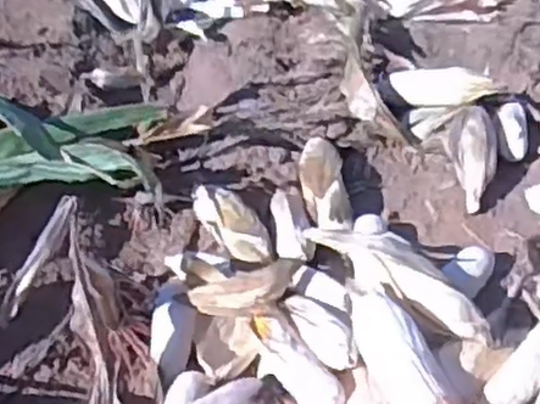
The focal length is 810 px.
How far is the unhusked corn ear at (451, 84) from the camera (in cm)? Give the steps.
Edges: (392, 89), (497, 84)
True span ≈ 18.5 cm
Span in the image = √((497 - 392)² + (89 - 84)²) = 105 px
Distance = focal length × true span / span in the image = 810 × 18.5 / 105 = 142.7 cm
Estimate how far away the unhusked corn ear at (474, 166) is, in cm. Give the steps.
Edges: (451, 121), (480, 208)
True span ≈ 15.0 cm
Span in the image = √((480 - 451)² + (208 - 121)²) = 92 px
Distance = focal length × true span / span in the image = 810 × 15.0 / 92 = 132.1 cm
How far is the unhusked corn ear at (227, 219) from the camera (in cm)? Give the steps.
Edges: (196, 187), (271, 261)
True span ≈ 15.9 cm
Span in the image = √((271 - 196)² + (261 - 187)²) = 105 px
Distance = focal length × true span / span in the image = 810 × 15.9 / 105 = 122.7 cm
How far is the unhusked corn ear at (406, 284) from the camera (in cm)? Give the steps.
Edges: (304, 232), (491, 335)
True span ≈ 28.9 cm
Span in the image = √((491 - 304)² + (335 - 232)²) = 213 px
Distance = focal length × true span / span in the image = 810 × 28.9 / 213 = 109.9 cm
